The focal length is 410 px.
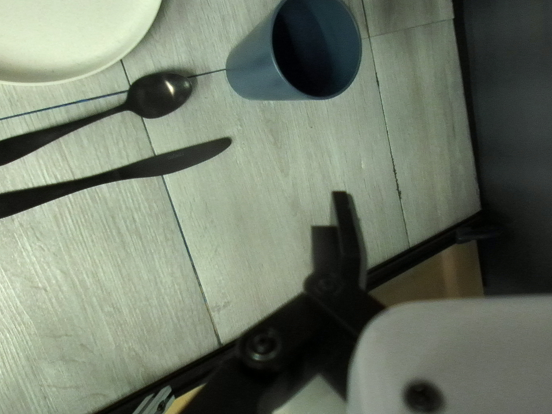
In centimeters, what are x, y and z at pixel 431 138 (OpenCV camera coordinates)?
(23.3, -10.2, 60.3)

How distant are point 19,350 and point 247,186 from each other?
0.28 m

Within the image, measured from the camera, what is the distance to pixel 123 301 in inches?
17.61

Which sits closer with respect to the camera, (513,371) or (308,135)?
(513,371)

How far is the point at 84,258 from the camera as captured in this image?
0.43 meters

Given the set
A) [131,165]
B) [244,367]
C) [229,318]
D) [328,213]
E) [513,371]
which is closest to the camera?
[513,371]

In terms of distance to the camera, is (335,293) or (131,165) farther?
(131,165)

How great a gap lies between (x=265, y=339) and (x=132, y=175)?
1.219ft

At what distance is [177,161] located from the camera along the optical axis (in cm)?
45.0

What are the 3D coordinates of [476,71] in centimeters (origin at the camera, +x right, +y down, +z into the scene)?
(32.0, -21.6, 63.8)

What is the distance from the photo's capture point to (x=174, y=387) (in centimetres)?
46.7

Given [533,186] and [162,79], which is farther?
[533,186]

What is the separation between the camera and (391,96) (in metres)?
0.56

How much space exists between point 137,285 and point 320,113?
11.59 inches

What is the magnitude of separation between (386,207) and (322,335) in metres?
0.50

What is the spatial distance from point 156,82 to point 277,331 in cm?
37.4

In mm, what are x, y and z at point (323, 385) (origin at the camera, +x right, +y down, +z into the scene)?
(51, 191, 441)

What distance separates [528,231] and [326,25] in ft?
1.58

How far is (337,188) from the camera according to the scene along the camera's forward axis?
543 millimetres

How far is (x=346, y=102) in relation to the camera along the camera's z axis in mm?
531

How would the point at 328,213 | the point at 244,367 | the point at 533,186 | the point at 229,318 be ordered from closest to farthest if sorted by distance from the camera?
the point at 244,367
the point at 229,318
the point at 328,213
the point at 533,186

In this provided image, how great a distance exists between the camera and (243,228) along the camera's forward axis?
0.49 m

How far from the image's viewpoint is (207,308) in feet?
1.60
